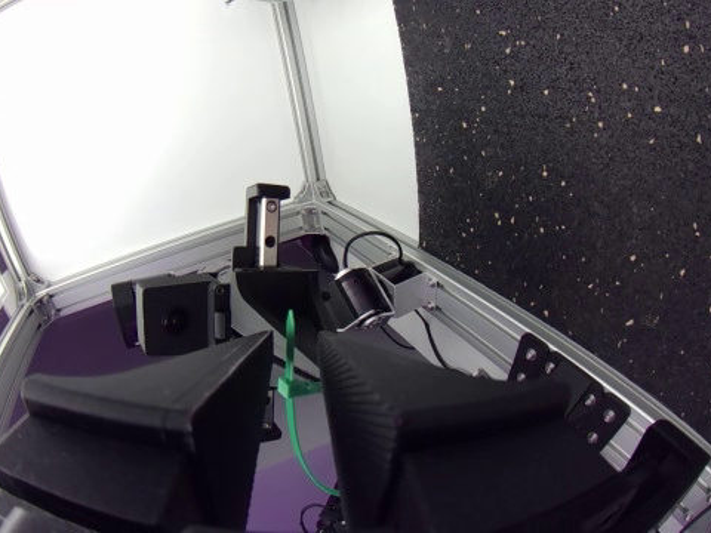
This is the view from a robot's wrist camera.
camera depth of pixel 514,48	24.0 cm
sensor-to-pixel 252,427 distance	7.5 cm
estimated depth of pixel 191,292	18.1 cm
pixel 276,25 range from camera	58.5 cm
farther from lens, pixel 80,425 or pixel 326,64	pixel 326,64
